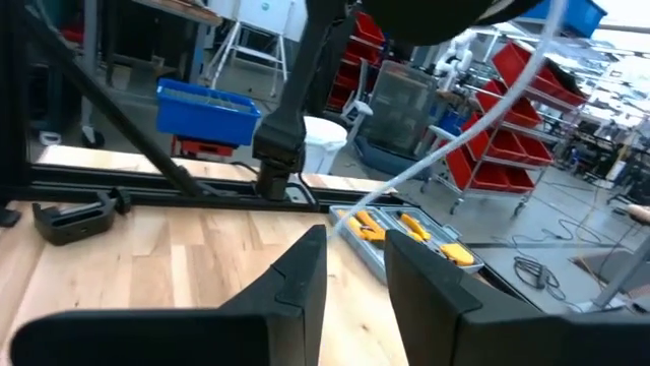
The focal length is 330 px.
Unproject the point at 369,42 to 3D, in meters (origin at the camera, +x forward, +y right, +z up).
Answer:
(4.333, 0.562, 1.884)

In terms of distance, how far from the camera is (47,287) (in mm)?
326

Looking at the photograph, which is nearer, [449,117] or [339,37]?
[449,117]

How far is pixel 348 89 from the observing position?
14.297 feet

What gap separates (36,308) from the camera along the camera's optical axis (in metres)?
0.304

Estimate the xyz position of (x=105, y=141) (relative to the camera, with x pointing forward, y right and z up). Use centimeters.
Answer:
(208.7, -141.8, 27.5)

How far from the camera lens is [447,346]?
63mm

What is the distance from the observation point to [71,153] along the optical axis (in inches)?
21.70

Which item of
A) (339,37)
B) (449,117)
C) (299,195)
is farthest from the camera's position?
(339,37)

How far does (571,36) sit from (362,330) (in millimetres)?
3211

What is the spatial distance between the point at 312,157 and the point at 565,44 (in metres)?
2.644

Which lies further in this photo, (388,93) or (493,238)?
(493,238)

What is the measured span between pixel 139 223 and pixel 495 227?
10.777 feet

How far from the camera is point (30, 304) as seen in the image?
307mm

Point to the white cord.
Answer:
(445, 150)

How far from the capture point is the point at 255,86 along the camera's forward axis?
14.616ft

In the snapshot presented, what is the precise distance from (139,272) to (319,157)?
1404 millimetres

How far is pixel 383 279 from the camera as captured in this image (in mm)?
498
